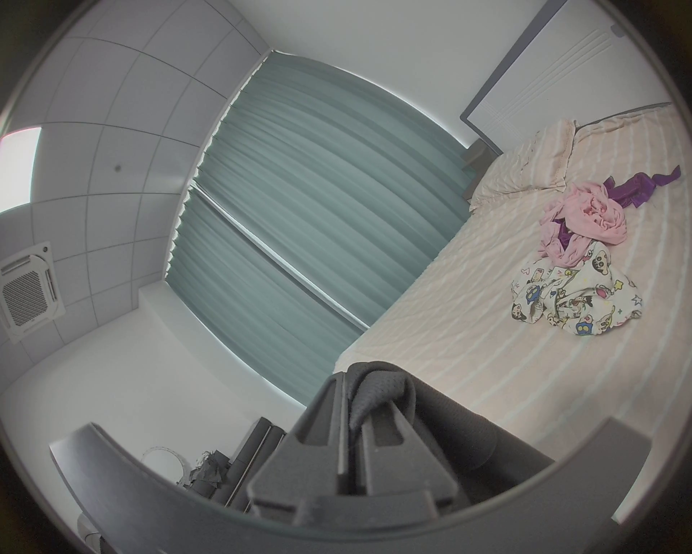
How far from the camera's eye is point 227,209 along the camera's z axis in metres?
1.684

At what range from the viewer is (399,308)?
114.0 cm

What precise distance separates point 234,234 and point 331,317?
132.2 cm

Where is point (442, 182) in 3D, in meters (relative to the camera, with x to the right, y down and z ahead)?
(0.791, -0.778, 1.322)

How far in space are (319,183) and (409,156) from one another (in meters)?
0.778

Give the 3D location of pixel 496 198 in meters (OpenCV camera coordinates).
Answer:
(0.799, -0.418, 0.774)

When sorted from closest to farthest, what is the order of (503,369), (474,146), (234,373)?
(503,369) → (474,146) → (234,373)

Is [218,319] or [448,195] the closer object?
[448,195]

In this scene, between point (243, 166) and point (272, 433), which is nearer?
point (243, 166)

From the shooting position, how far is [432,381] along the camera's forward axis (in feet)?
1.640

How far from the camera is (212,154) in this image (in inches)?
61.35

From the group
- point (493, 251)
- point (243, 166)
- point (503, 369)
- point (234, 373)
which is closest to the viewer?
point (503, 369)

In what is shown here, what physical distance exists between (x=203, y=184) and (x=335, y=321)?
2.124 metres

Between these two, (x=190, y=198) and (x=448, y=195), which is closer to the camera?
(x=448, y=195)

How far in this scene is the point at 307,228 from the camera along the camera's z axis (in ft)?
5.250

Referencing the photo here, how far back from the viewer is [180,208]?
1.781 m

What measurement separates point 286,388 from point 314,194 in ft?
7.657

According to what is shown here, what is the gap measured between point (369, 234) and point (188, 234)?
2200 millimetres

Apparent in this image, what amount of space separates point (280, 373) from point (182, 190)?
8.395ft

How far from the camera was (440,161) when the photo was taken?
1.284 m

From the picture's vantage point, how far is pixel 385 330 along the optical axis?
109.8cm

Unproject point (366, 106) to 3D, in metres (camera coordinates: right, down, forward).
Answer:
(0.183, -1.458, 1.238)

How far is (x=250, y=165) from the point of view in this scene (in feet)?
5.019
